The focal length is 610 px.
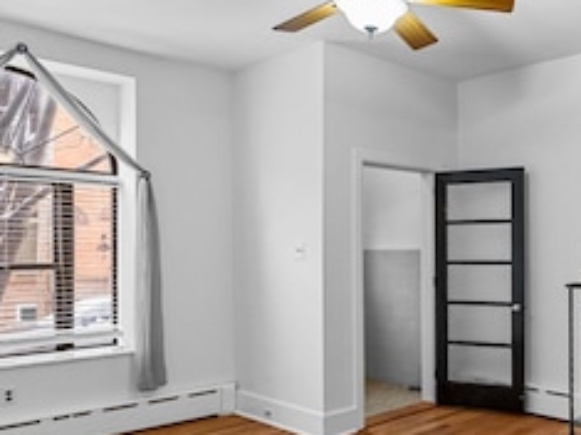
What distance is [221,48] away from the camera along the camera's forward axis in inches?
205

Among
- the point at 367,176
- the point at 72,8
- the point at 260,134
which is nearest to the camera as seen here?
the point at 72,8

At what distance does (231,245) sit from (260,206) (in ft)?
1.87

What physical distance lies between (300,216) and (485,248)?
1655mm

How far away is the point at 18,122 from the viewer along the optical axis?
211 inches

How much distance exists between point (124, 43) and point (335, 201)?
1958 mm

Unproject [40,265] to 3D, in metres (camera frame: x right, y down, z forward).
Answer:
(-1.74, 0.39, 5.37)

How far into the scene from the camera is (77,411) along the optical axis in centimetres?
514

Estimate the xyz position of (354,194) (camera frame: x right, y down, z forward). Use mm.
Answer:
(542, -177, 4898)

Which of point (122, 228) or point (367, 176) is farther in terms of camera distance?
point (367, 176)

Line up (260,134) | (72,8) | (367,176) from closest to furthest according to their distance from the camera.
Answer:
1. (72,8)
2. (260,134)
3. (367,176)

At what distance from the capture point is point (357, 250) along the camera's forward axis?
15.9ft

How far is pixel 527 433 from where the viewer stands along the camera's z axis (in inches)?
169

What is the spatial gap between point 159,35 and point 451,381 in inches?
143

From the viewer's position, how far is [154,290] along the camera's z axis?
533 cm

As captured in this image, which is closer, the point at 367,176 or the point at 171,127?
the point at 171,127

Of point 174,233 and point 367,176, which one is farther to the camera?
point 367,176

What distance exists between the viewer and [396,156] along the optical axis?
5189 millimetres

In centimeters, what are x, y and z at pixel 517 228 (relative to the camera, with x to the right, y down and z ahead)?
(192, 9, 490)

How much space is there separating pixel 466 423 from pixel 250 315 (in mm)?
2060

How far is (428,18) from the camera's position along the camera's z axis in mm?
4151

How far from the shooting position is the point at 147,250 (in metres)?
5.32

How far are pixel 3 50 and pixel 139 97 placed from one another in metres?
0.89
